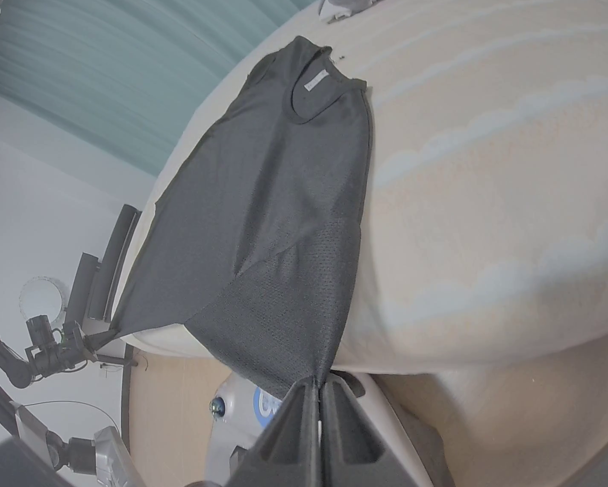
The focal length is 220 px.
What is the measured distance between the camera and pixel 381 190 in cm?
11.9

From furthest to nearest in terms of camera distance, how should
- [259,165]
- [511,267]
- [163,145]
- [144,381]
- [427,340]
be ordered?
[163,145] → [144,381] → [259,165] → [427,340] → [511,267]

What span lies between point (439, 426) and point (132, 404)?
8.219 ft

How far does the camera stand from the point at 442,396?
1.111ft

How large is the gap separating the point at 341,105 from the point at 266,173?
0.280 ft

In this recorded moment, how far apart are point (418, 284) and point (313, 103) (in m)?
0.19

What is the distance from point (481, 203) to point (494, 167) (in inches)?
0.84

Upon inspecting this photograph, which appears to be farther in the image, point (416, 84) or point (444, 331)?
point (416, 84)

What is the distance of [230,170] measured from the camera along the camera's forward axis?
265 mm

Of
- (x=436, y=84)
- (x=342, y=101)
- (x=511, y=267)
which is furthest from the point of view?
(x=342, y=101)

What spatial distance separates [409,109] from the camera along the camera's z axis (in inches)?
5.05

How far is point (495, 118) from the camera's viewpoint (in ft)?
0.28

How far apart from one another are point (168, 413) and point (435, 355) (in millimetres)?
1576

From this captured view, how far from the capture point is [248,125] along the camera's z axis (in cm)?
29.3

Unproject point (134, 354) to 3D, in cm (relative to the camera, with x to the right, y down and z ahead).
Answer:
(-180.3, 111.9, 181.2)

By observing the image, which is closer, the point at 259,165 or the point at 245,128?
the point at 259,165

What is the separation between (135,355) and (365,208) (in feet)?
8.66

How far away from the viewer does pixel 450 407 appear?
0.32 m

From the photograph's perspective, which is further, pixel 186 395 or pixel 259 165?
pixel 186 395

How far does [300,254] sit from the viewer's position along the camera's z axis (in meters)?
0.12

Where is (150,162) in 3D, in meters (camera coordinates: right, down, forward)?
(-1.780, -0.960, 2.221)

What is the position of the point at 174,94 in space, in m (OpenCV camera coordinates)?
(-1.080, -1.258, 1.528)

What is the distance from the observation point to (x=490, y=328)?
75 millimetres
